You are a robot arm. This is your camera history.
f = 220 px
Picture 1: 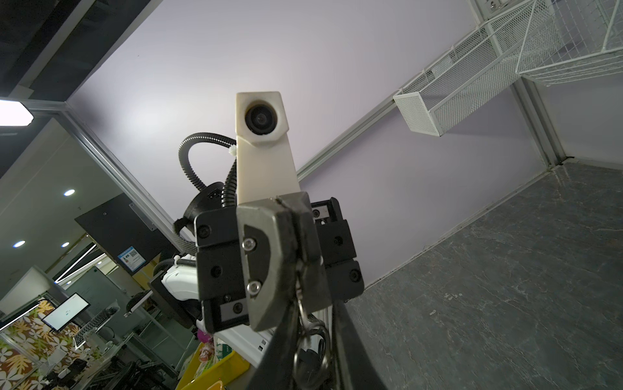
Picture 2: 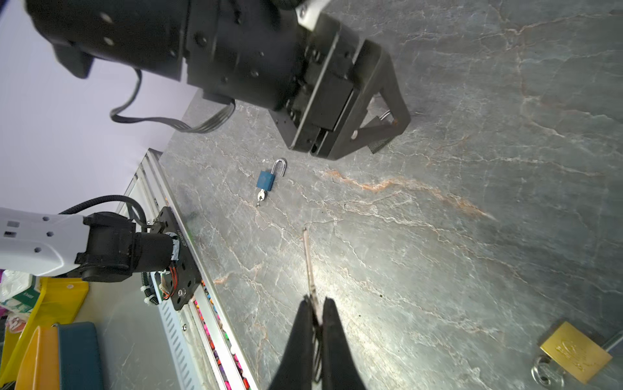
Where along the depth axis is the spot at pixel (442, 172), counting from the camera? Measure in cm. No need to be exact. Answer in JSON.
{"value_cm": 21}
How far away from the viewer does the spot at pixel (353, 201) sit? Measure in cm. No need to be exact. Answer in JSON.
{"value_cm": 25}
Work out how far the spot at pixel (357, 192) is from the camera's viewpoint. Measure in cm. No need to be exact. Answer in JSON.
{"value_cm": 25}
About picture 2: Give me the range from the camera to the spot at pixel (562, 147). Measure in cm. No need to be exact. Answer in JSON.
{"value_cm": 17}
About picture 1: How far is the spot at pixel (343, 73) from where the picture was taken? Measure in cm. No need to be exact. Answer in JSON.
{"value_cm": 57}
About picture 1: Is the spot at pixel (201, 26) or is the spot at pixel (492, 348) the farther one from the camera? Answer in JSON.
{"value": "spot at pixel (201, 26)"}
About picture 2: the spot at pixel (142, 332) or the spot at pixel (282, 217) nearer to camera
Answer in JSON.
{"value": "spot at pixel (282, 217)"}
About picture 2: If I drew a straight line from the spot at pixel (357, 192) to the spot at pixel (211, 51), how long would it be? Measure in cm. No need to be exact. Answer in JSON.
{"value_cm": 19}
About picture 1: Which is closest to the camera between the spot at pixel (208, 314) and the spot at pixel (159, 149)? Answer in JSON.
{"value": "spot at pixel (208, 314)"}
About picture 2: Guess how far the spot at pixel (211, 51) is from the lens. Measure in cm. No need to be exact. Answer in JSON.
{"value_cm": 11}
